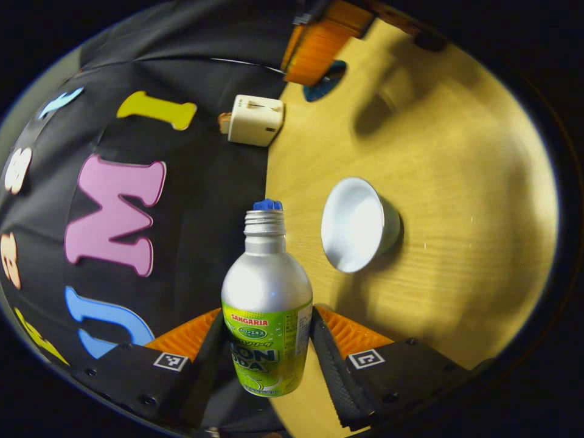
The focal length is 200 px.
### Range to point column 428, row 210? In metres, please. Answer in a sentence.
The depth of point column 428, row 210 is 0.114 metres.

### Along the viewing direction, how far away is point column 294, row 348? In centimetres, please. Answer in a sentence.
Point column 294, row 348 has a depth from the camera of 10.4 centimetres.

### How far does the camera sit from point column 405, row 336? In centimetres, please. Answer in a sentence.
Relative to the camera, point column 405, row 336 sits at a depth of 10.2 centimetres.

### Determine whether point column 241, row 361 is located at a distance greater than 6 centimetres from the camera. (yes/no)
yes

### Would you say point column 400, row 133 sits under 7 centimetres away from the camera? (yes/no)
no

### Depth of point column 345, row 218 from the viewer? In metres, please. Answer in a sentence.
The depth of point column 345, row 218 is 0.163 metres.

